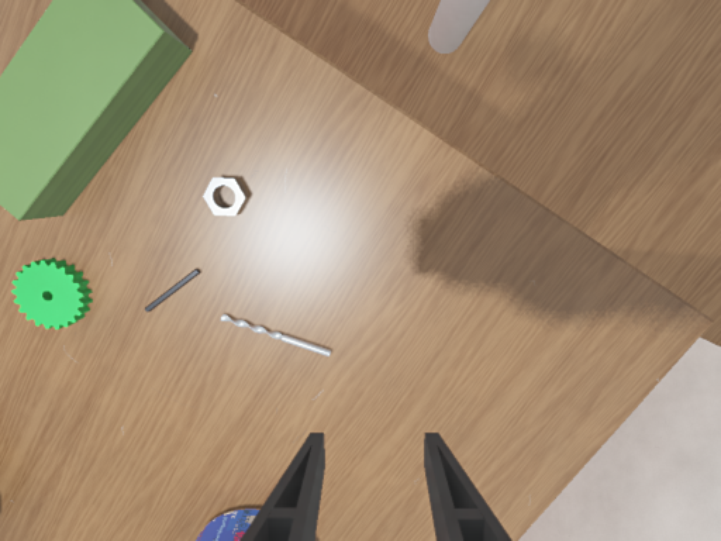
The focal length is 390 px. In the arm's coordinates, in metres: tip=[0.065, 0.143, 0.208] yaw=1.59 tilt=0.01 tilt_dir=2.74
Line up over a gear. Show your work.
Gear: pixel (52, 293)
Where the gripper would land: (370, 289)
Offset right in the image: about -0.184 m
Offset up in the image: about 0.004 m
Image right, in the arm's axes = (cos(yaw), sin(yaw)) = (cos(1.59), sin(1.59)) = (-0.019, 1.000)
Image up, in the arm's axes = (-sin(yaw), cos(yaw)) = (-1.000, -0.019)
Move = offset right * image right + offset up * image up = -0.184 * (-0.019, 1.000) + 0.004 * (-1.000, -0.019) = (-0.001, -0.184) m
Target = tip + move = (0.065, 0.143) + (-0.001, -0.184) = (0.064, -0.041) m
Length of the move = sqrt((-0.001)^2 + (-0.184)^2) = 0.184 m
Lined up to begin with (within 0.02 m)? 0.184 >= 0.02, so no
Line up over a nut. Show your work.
Nut: pixel (216, 200)
Where the gripper would land: (370, 289)
Offset right in the image: about -0.084 m
Offset up in the image: about 0.054 m
Image right, in the arm's axes = (cos(yaw), sin(yaw)) = (cos(1.59), sin(1.59)) = (-0.019, 1.000)
Image up, in the arm's axes = (-sin(yaw), cos(yaw)) = (-1.000, -0.019)
Move = offset right * image right + offset up * image up = -0.084 * (-0.019, 1.000) + 0.054 * (-1.000, -0.019) = (-0.052, -0.085) m
Target = tip + move = (0.065, 0.143) + (-0.052, -0.085) = (0.013, 0.058) m
Length of the move = sqrt((-0.052)^2 + (-0.085)^2) = 0.100 m
Lined up to begin with (within 0.02 m)? 0.100 >= 0.02, so no
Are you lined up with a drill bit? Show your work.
Drill bit: pixel (279, 336)
Where the gripper would land: (370, 289)
Offset right in the image: about -0.056 m
Offset up in the image: about -0.027 m
Image right, in the arm's axes = (cos(yaw), sin(yaw)) = (cos(1.59), sin(1.59)) = (-0.019, 1.000)
Image up, in the arm's axes = (-sin(yaw), cos(yaw)) = (-1.000, -0.019)
Move = offset right * image right + offset up * image up = -0.056 * (-0.019, 1.000) + (-0.027) * (-1.000, -0.019) = (0.028, -0.055) m
Target = tip + move = (0.065, 0.143) + (0.028, -0.055) = (0.093, 0.088) m
Length of the move = sqrt(0.028^2 + (-0.055)^2) = 0.062 m
Lined up (within 0.02 m)? 0.062 >= 0.02, so no
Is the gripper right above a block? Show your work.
Block: pixel (78, 97)
Where the gripper would land: (370, 289)
Offset right in the image: about -0.134 m
Offset up in the image: about 0.103 m
Image right, in the arm's axes = (cos(yaw), sin(yaw)) = (cos(1.59), sin(1.59)) = (-0.019, 1.000)
Image up, in the arm's axes = (-sin(yaw), cos(yaw)) = (-1.000, -0.019)
Move = offset right * image right + offset up * image up = -0.134 * (-0.019, 1.000) + 0.103 * (-1.000, -0.019) = (-0.100, -0.136) m
Target = tip + move = (0.065, 0.143) + (-0.100, -0.136) = (-0.035, 0.007) m
Length of the move = sqrt((-0.100)^2 + (-0.136)^2) = 0.169 m
Lined up (within 0.02 m)? 0.169 >= 0.02, so no
